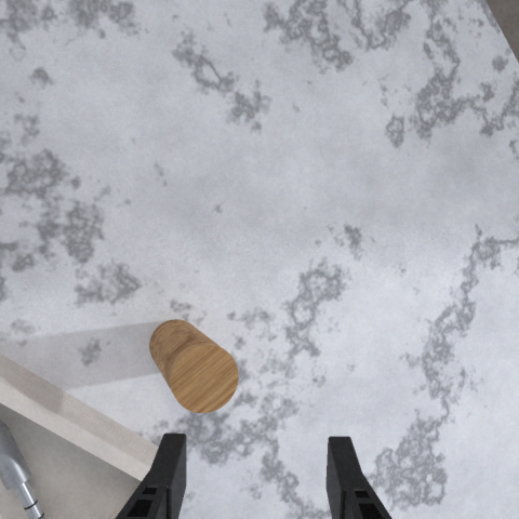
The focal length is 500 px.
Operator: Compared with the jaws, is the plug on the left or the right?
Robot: Left.
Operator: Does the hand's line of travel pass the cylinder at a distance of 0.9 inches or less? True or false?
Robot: False.
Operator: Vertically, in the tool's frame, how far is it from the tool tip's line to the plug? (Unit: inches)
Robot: Down 1.3 inches.
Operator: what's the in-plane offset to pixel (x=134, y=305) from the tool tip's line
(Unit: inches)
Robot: Left 2.6 inches, then up 1.2 inches.
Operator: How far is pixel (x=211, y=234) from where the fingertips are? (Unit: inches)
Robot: 5.3 inches.
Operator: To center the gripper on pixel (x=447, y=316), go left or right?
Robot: Right.
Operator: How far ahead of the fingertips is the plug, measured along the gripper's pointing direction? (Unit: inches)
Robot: 2.1 inches.
